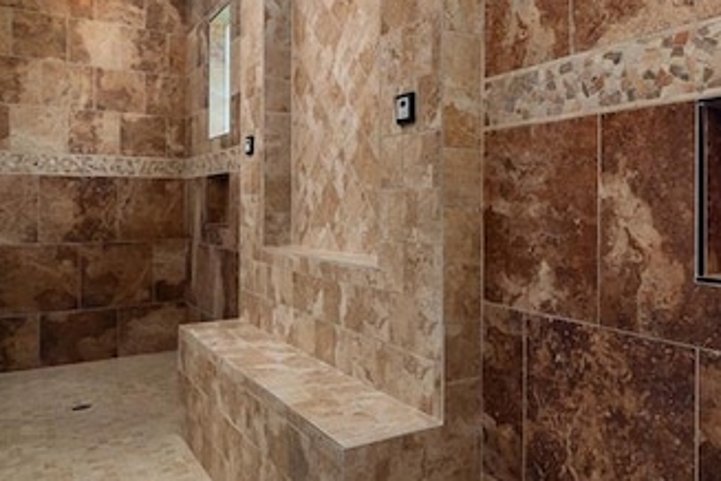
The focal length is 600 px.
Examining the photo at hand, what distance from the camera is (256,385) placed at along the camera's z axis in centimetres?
240

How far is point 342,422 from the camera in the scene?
1.93 meters

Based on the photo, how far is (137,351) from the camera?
210 inches

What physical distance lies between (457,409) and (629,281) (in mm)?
742

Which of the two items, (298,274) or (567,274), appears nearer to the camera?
(567,274)

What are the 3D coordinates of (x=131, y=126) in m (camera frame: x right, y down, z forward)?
(-1.81, -0.95, 5.27)

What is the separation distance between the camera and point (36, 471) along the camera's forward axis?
3.15m

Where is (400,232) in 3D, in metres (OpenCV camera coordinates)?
(0.15, -0.03, 2.07)

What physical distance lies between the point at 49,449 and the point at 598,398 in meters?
2.94

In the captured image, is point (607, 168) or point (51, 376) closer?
point (607, 168)

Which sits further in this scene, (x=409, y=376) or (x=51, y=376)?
(x=51, y=376)

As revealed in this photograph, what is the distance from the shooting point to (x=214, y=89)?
4.81 m

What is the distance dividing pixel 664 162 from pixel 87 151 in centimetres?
479

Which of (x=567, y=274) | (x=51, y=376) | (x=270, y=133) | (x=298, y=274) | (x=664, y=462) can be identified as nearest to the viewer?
(x=664, y=462)

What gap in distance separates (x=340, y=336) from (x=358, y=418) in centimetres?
56

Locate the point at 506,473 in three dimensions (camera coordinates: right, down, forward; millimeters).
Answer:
(462, 715, 1841)

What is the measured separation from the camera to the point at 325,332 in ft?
8.63

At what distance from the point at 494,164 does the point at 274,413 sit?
1.16 m

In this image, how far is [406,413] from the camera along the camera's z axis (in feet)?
6.52

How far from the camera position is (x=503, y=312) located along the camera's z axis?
1835 mm

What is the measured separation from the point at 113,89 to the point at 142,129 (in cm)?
37

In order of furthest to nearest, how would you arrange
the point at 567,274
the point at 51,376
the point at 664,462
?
the point at 51,376, the point at 567,274, the point at 664,462

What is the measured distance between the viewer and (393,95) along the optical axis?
2.10 metres
